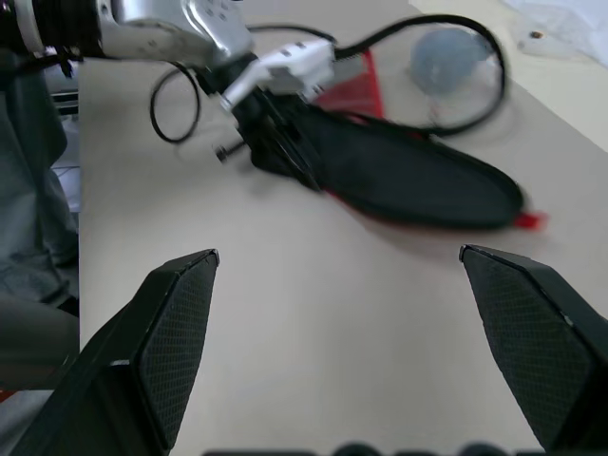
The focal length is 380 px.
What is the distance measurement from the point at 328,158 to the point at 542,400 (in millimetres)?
286

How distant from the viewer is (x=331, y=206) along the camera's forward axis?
33.4 centimetres

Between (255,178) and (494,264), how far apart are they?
279 millimetres

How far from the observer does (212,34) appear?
11.33 inches

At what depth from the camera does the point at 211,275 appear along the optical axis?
10.3 cm

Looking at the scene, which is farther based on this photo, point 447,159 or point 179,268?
point 447,159

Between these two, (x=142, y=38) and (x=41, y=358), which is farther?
(x=41, y=358)

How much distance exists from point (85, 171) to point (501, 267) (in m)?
0.363

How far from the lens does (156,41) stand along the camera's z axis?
280 mm

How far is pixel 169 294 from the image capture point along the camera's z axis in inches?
2.81

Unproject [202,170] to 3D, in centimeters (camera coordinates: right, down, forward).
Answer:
(-9.0, -5.3, 35.0)

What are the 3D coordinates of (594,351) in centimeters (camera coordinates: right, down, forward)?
(4.7, 2.0, 5.9)

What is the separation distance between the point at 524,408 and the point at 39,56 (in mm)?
374

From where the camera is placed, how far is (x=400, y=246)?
1.025ft

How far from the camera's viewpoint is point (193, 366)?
0.083m

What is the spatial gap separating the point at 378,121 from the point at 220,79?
15.2cm

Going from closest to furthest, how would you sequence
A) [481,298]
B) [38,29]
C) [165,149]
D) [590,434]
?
[590,434], [481,298], [38,29], [165,149]

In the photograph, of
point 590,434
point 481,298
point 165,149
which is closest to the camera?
point 590,434

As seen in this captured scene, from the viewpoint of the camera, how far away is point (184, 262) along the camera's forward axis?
0.088 metres

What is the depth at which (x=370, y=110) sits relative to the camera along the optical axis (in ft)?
1.325

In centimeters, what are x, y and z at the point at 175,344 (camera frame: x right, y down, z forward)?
(-2.4, 2.3, 7.2)

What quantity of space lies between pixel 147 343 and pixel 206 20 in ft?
0.960
